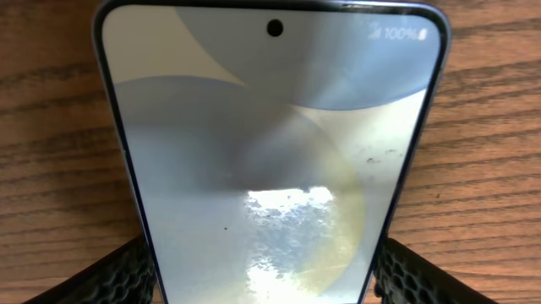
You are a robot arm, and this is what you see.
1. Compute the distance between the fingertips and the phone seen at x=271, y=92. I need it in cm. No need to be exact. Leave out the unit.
6
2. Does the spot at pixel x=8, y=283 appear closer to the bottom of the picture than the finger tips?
yes
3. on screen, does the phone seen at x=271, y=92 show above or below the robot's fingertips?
above
